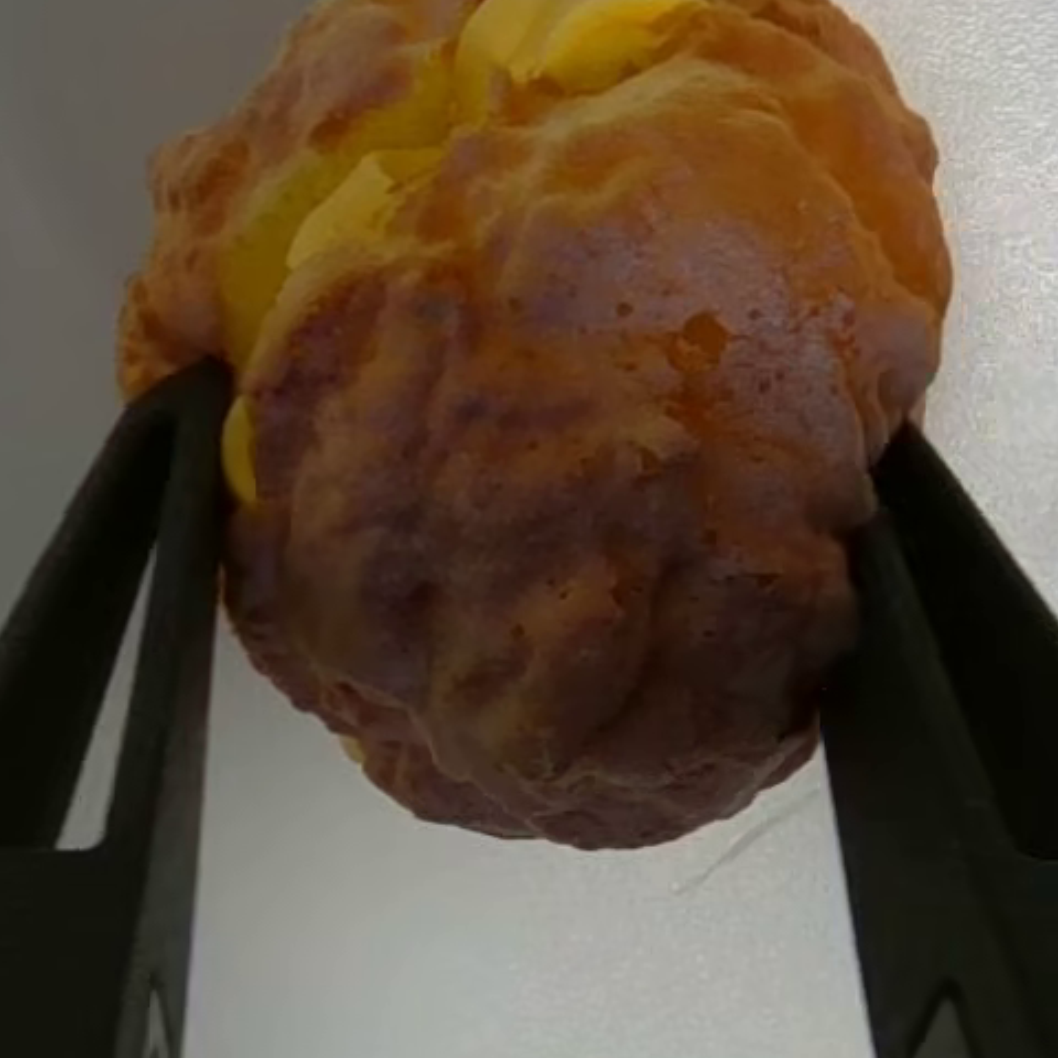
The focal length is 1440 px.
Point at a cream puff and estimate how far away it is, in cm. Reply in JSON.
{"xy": [541, 397], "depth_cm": 9.7}
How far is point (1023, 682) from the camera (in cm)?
9.6
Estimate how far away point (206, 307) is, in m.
0.122
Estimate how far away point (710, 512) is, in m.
0.098
